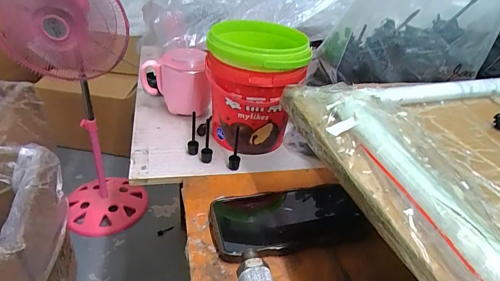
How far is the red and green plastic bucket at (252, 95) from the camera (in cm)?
48.8
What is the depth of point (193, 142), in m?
0.457
